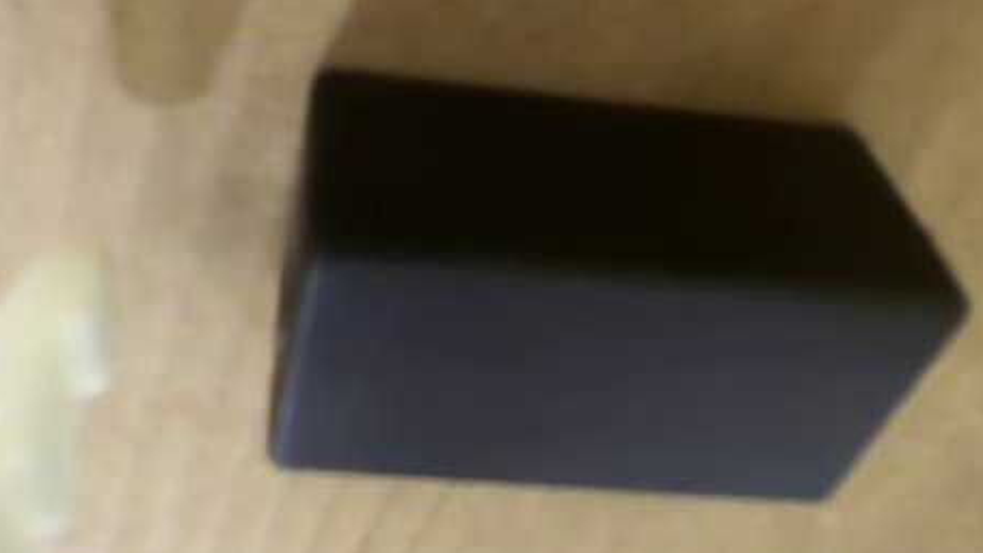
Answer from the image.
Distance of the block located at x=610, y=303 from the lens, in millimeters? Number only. 95
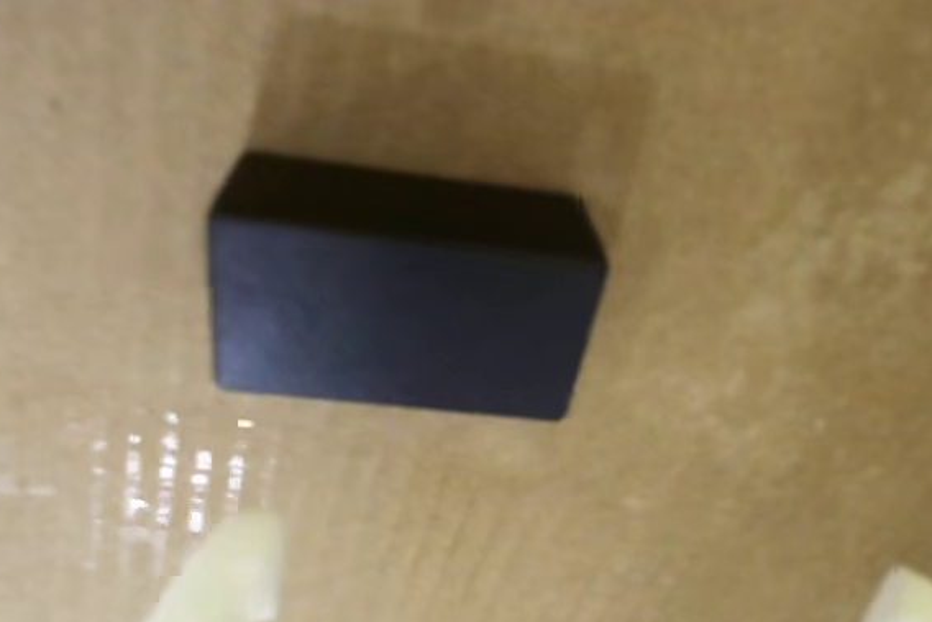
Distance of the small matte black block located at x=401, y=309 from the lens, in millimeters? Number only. 124
